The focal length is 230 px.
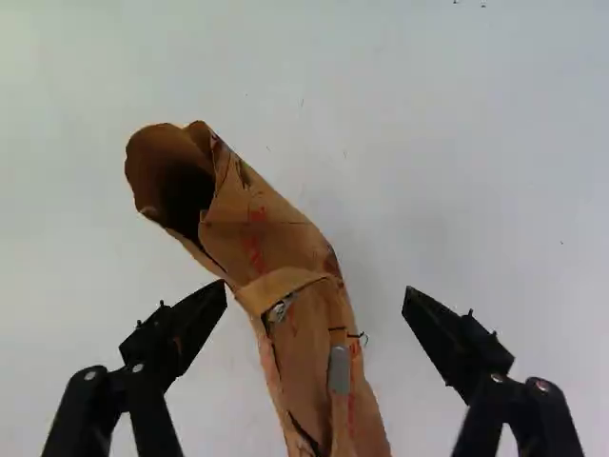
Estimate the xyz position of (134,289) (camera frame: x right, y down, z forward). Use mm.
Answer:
(-368, 107, 461)

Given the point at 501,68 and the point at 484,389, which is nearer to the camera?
the point at 484,389

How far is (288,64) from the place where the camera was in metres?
0.514

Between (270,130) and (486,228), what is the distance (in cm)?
51.3

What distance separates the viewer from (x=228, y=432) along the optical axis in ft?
1.421

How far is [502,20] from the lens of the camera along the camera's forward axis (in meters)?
0.530

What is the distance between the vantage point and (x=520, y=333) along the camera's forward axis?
0.459 metres

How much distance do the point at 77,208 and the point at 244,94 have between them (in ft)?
1.448

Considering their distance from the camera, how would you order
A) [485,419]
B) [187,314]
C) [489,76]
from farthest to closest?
[489,76] > [187,314] > [485,419]

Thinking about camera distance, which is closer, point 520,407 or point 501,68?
point 520,407

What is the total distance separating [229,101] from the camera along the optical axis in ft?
1.654

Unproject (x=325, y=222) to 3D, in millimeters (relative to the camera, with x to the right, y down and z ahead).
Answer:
(27, -34, 479)

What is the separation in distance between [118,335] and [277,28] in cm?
76.3

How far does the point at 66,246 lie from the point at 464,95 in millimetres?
941

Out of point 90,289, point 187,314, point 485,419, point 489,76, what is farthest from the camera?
point 489,76

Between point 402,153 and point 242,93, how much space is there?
1.251 ft

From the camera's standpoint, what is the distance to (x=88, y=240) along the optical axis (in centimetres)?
47.1

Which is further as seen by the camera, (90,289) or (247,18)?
(247,18)

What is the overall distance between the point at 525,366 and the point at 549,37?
0.788 meters

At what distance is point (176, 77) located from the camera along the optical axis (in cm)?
50.9

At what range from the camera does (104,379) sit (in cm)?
9.9

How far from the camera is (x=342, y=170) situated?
19.29 inches

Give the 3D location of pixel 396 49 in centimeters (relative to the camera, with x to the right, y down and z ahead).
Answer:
(19.4, -43.8, 51.8)
